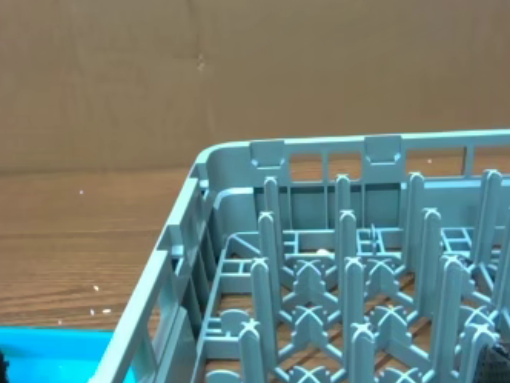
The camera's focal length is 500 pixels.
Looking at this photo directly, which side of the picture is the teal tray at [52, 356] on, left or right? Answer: left
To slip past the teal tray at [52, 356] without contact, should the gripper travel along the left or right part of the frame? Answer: right
